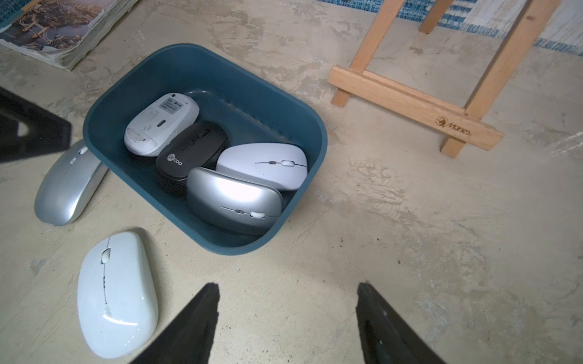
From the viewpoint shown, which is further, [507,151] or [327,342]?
[507,151]

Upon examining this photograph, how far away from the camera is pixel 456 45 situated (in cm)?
34.1

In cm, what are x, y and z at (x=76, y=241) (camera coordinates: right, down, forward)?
(-25.0, 6.8, 24.1)

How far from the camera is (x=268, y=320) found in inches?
8.19

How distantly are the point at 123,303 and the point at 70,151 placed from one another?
198 mm

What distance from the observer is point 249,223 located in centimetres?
21.8

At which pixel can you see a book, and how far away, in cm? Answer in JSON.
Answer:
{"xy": [57, 28], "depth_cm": 35.6}

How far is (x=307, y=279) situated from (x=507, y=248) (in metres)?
0.225

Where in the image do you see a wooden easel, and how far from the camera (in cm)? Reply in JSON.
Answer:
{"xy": [410, 100], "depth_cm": 22.9}

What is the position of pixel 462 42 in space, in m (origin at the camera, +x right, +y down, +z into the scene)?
(0.294, -0.215, 0.343)

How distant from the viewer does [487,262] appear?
22.2 centimetres

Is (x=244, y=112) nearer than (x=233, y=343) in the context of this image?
No

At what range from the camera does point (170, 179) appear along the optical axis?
23.2 centimetres

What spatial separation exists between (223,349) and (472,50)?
52.8 centimetres

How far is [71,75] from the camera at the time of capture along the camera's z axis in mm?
335

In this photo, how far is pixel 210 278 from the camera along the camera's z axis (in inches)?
8.78

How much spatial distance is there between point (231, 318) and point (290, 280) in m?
0.068

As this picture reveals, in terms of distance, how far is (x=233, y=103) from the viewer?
29.5 cm
